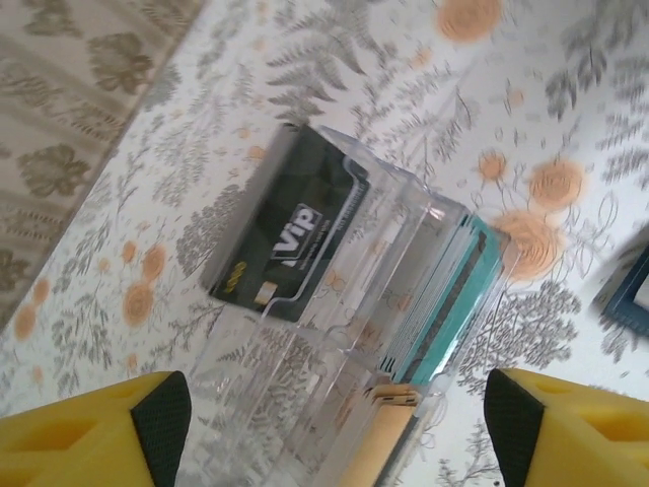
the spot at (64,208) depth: 46.8 centimetres
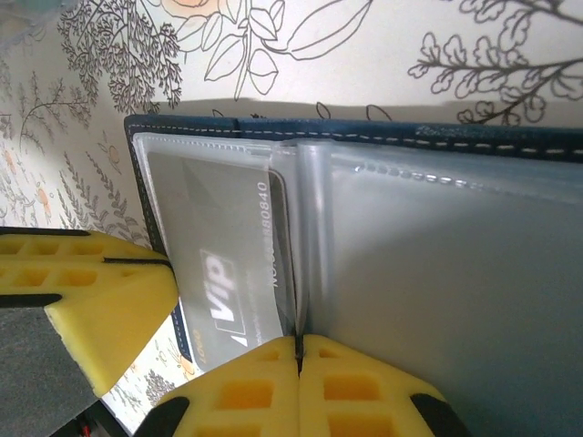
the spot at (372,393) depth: 7.0 centimetres
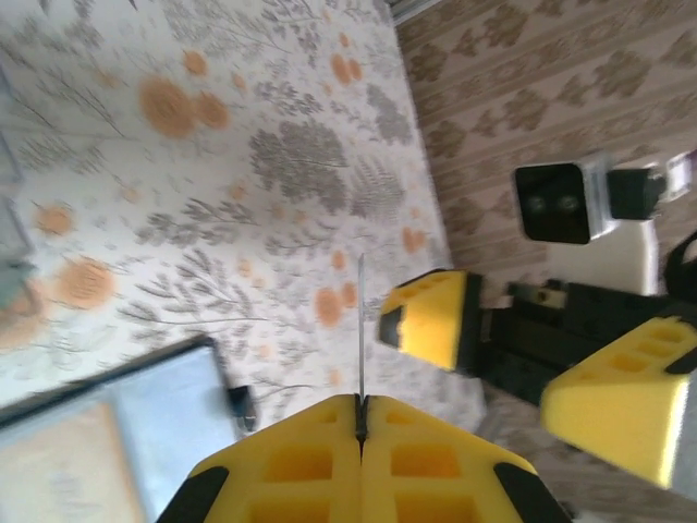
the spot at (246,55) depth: 38.9 centimetres
